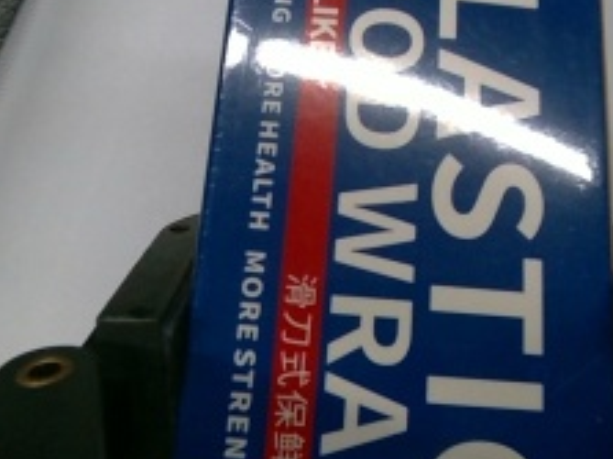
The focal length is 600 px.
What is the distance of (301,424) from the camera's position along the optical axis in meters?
0.07

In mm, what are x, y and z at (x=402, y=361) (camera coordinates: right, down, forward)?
(12, 16, 73)

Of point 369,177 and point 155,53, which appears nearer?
point 369,177

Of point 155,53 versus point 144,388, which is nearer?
point 144,388

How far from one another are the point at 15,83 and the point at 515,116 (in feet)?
0.86

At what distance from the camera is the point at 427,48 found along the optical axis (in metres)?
0.08

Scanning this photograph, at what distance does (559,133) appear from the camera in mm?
78

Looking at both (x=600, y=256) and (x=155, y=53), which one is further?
(x=155, y=53)

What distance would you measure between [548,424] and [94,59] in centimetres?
26.3

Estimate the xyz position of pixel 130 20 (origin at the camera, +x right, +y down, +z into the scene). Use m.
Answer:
(-0.083, -0.099, 0.282)

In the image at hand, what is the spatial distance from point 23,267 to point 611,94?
0.26 m

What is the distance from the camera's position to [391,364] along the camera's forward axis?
0.07m

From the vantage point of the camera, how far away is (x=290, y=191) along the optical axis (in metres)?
0.08

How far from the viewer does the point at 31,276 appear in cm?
25.3

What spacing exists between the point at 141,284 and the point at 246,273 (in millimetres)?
15

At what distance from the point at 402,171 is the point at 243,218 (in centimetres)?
2.2

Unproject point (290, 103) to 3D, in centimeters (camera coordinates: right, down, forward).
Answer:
(-0.2, -1.7, 8.0)

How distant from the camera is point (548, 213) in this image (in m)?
0.08

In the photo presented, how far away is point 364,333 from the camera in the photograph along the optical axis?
0.244 feet

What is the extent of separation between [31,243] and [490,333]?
0.752 feet

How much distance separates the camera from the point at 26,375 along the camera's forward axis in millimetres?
69
